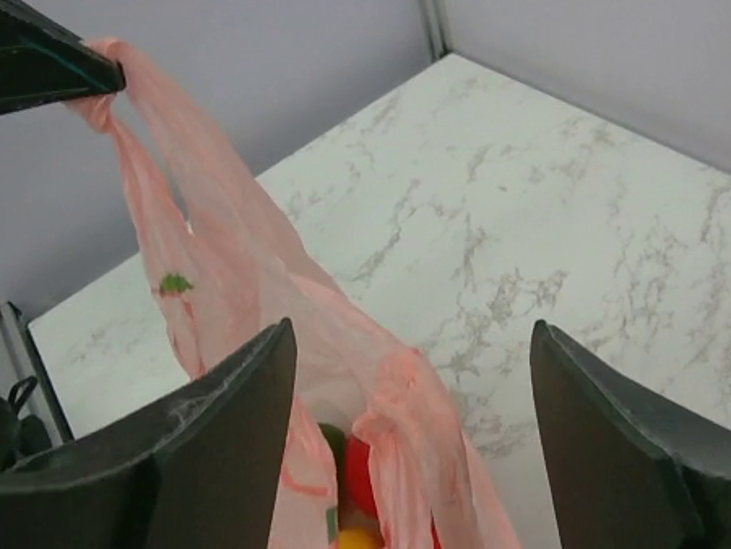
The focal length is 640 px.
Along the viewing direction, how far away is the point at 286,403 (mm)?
143 mm
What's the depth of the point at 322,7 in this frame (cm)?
87.7 cm
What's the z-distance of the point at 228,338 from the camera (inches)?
13.9 in
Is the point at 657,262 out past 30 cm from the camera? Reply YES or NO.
YES
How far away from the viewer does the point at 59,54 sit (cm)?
28.4 cm
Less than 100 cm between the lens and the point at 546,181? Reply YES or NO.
YES
